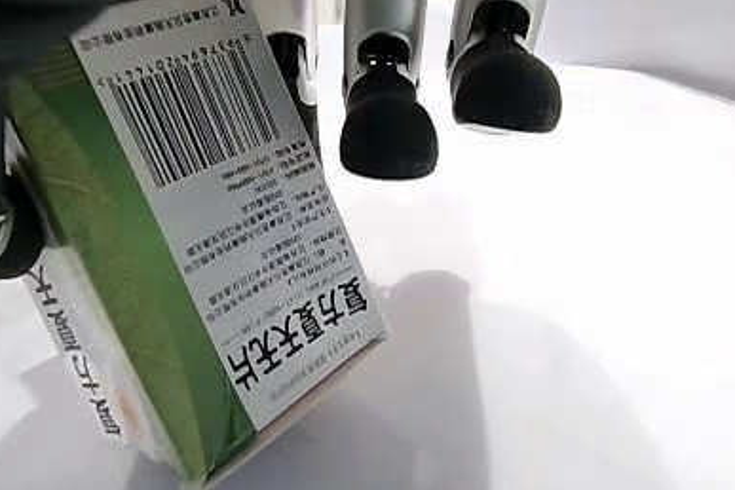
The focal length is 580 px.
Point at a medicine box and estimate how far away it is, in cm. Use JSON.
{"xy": [188, 225], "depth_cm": 8.1}
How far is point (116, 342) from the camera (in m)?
0.080
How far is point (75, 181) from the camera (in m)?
0.075
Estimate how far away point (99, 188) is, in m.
0.076
